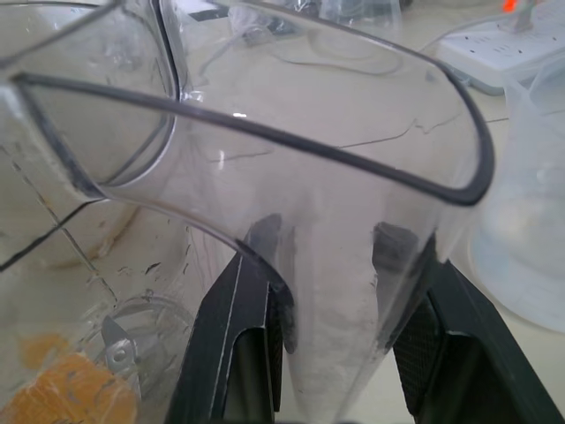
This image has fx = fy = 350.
Query: Which one is more distant from the lens: the spot at pixel (542, 336) or the spot at pixel (480, 331)?
Result: the spot at pixel (542, 336)
Query: Please tell me the depth of the spot at pixel (538, 307) as seen from the camera.
Result: 185mm
Query: Is the separation between the spot at pixel (546, 316) and the camera under 77mm?
Result: no
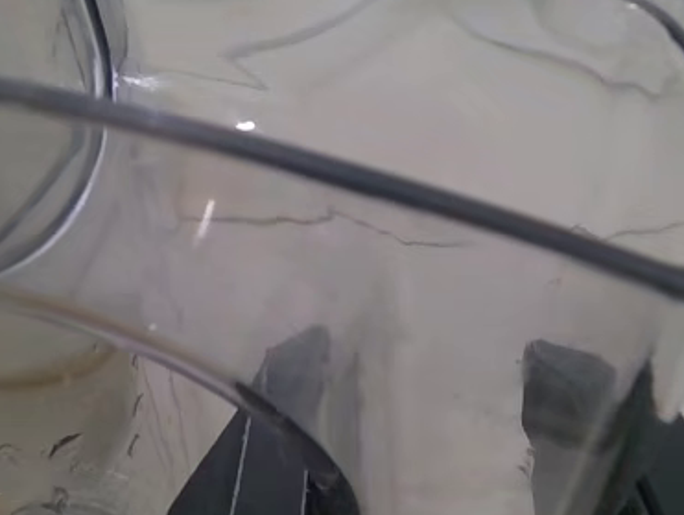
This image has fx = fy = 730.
Query: Please tell me the depth of the spot at pixel (681, 449) as seen from the camera.
Result: 71mm
Query: Is the separation between the spot at pixel (242, 490) and the camera under 30mm?
Result: no
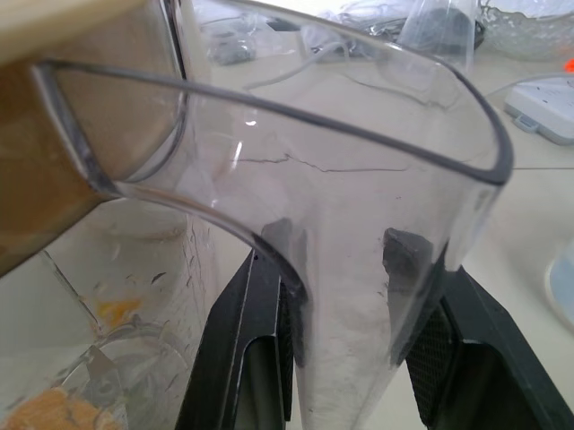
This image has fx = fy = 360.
Query: Please tell me the depth of the spot at pixel (559, 272) as seen from the camera.
Result: 239mm
Query: Is the separation between the spot at pixel (270, 317) and the camera under 28mm?
Result: no
